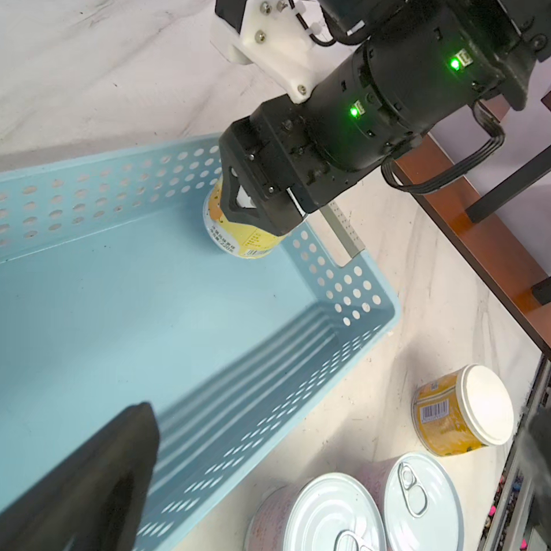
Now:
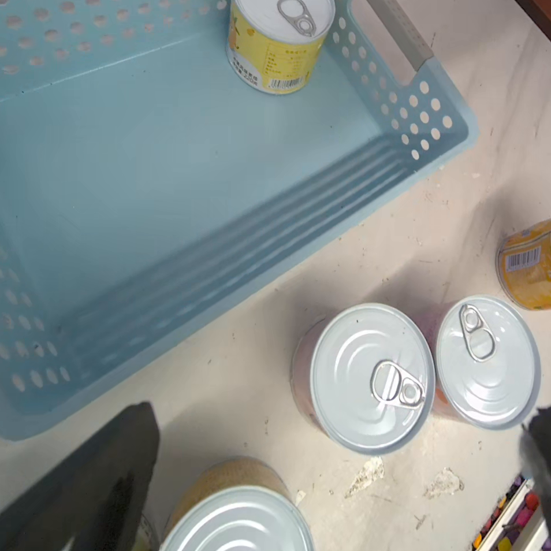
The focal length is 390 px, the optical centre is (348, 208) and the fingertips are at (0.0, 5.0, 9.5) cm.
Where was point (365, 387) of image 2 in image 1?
out of view
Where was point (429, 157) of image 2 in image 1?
[367, 332]
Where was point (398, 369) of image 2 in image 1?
[355, 538]
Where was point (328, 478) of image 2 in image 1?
out of view
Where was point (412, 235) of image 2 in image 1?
[344, 394]
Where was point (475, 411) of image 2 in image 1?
out of view
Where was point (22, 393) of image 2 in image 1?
out of view
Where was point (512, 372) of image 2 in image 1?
[441, 524]
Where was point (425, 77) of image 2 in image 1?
[359, 263]
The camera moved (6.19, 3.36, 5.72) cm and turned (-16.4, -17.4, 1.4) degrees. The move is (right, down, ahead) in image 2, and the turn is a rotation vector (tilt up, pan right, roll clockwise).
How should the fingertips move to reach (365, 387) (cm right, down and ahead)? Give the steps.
Match in image 1: out of view, so can't triangulate
Depth: about 21.8 cm
Right of the camera: about 1.0 cm
Down from the camera: about 9.4 cm
Offset = (right, down, depth) - fingertips = (1.0, 9.4, 21.8) - (0.0, 5.0, 9.5) = (1.0, 4.4, 12.3) cm
Between the fingers? no
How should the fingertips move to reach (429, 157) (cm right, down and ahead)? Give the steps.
Match in image 1: (367, 332)
Lens distortion: small, but non-square pixels can throw off triangulation
Depth: about 30.8 cm
Right of the camera: about 6.4 cm
Down from the camera: about -3.7 cm
Offset = (right, down, depth) - fingertips = (6.4, -3.7, 30.8) - (0.0, 5.0, 9.5) = (6.4, -8.7, 21.3) cm
Between the fingers? no
